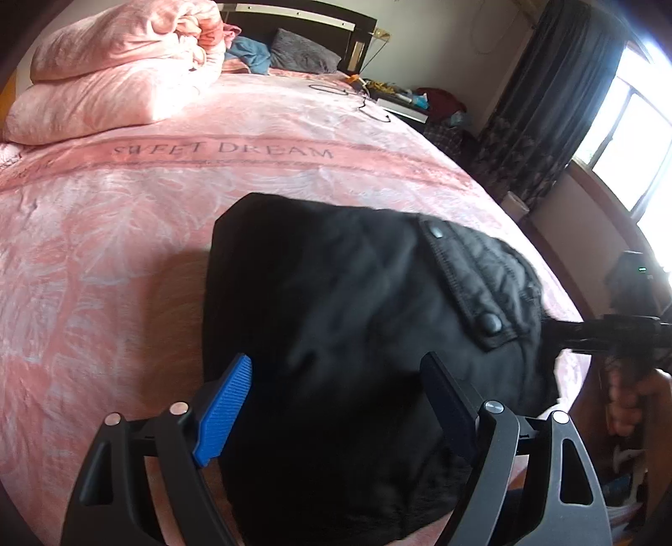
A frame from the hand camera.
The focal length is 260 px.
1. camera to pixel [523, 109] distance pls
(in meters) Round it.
1.47 m
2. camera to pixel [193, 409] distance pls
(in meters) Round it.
0.07 m
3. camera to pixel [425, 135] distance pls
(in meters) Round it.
1.71 m
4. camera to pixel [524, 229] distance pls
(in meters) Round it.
1.85 m
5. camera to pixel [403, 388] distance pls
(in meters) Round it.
0.11 m
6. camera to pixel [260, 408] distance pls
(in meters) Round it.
0.10 m
